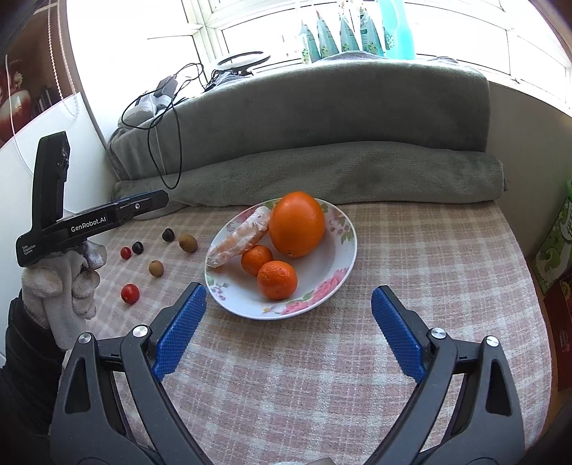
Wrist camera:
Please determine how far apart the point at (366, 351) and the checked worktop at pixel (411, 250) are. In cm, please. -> 13.3
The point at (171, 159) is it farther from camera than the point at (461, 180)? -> yes
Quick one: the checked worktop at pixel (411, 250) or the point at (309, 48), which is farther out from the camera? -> point at (309, 48)
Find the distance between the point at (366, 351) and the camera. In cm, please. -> 16.6
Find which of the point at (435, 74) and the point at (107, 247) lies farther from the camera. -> point at (107, 247)
